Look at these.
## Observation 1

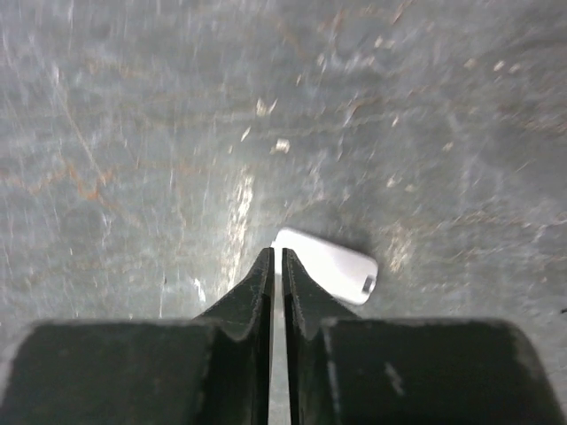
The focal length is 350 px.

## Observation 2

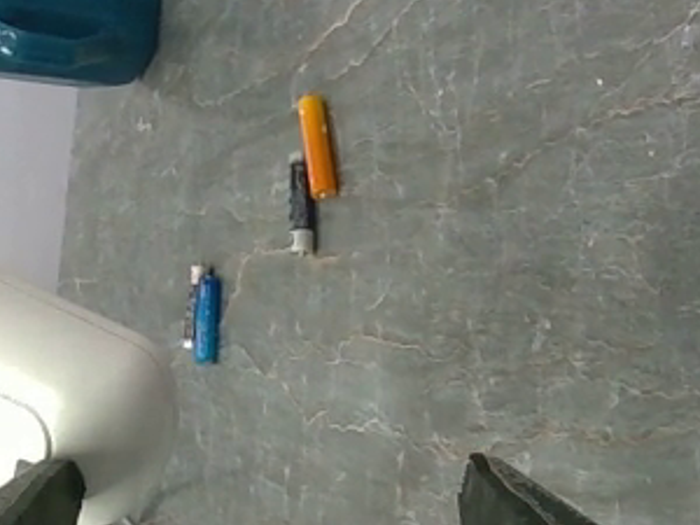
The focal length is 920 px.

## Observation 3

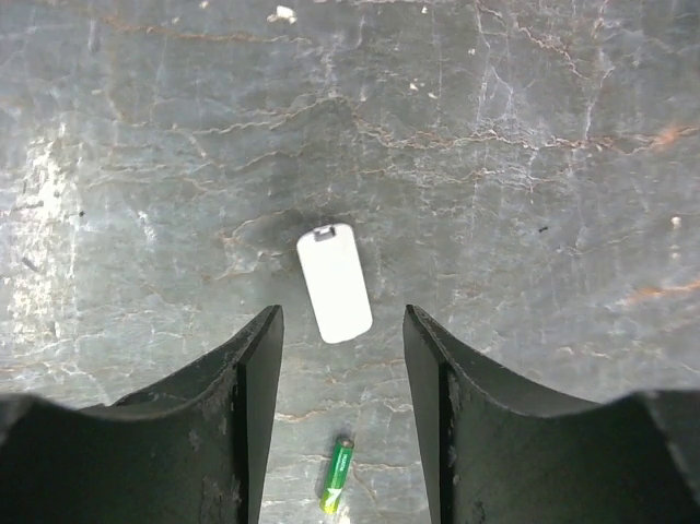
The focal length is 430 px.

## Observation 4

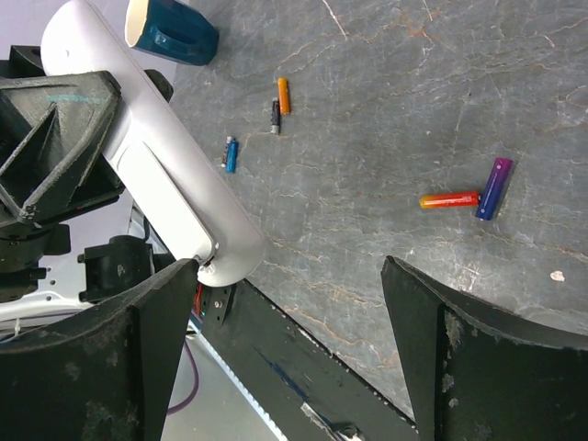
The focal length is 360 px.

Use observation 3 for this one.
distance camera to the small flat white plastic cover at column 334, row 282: 20.4 centimeters
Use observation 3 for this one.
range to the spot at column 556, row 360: 27.2 centimeters
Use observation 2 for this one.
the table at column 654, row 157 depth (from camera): 25.3 centimeters
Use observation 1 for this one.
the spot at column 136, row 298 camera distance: 23.4 centimeters
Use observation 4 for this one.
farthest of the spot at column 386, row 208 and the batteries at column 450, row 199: the spot at column 386, row 208
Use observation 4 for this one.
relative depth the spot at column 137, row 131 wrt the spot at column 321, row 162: -21.9 centimeters
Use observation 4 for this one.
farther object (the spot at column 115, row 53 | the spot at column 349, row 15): the spot at column 349, row 15
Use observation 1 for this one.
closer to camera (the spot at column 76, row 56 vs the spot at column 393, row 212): the spot at column 393, row 212
